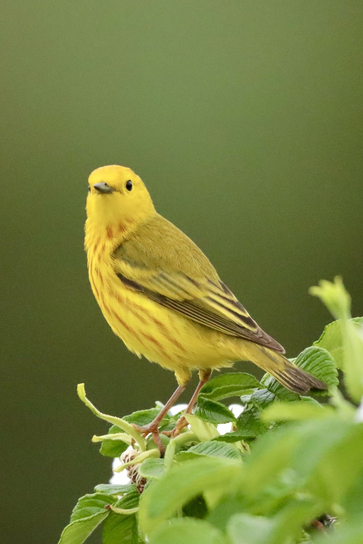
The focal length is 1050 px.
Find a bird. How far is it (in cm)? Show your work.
Position in the image: (169, 293)
Endpoints: (89, 177), (300, 393)
Size in pixels = √((300 − 89)² + (393 − 177)²) = 302 px
Actual size ≈ 9.8 cm
Distance from the camera = focal length × actual size / size in pixels = 1050 × 9.8 / 302 = 34.1 cm
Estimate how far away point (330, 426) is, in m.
0.15
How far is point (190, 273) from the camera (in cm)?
33.8
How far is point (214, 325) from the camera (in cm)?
32.7
